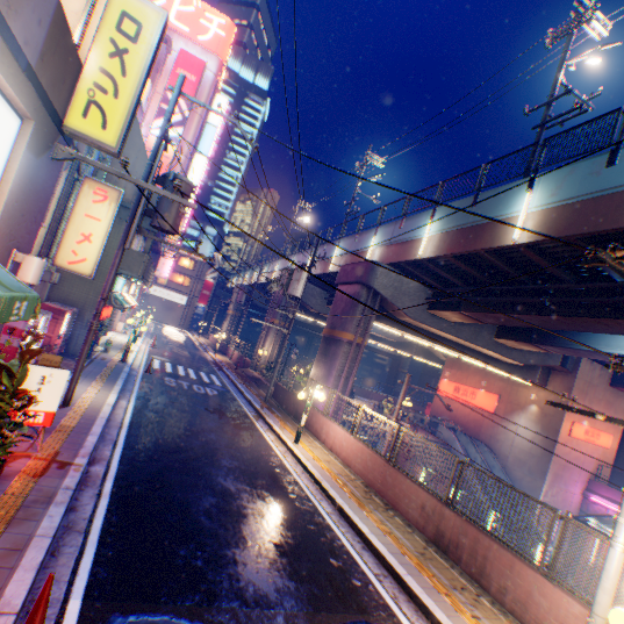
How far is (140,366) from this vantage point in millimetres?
19673

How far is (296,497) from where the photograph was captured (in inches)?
382

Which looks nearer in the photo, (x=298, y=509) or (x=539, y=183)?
(x=298, y=509)

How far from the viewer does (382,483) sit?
37.5ft

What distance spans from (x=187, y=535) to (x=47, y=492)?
2.48 metres

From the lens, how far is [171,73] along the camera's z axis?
3707 cm

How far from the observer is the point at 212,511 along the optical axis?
24.7ft

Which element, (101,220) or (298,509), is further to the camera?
(101,220)

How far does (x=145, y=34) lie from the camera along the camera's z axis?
624 cm

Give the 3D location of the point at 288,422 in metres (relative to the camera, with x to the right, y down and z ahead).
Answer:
(-1.15, 5.27, 17.41)

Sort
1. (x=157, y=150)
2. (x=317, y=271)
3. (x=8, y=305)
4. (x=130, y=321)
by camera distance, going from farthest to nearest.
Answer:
1. (x=317, y=271)
2. (x=130, y=321)
3. (x=157, y=150)
4. (x=8, y=305)

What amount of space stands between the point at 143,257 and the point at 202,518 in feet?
43.9

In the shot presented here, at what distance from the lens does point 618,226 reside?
10.4m

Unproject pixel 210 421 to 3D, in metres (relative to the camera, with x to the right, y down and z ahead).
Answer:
(-3.93, 4.24, 14.02)

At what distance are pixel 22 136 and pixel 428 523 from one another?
11310 mm

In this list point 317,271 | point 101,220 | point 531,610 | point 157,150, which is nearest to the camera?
point 531,610

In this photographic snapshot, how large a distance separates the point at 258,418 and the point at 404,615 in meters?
11.3

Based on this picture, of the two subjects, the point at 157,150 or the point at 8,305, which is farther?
the point at 157,150

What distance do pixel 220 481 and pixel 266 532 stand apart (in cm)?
215

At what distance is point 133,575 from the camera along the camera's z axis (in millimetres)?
5088

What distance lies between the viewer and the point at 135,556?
5492mm

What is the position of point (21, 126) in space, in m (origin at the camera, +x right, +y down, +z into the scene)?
(-3.81, -2.42, 4.81)

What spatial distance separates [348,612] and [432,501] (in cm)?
448
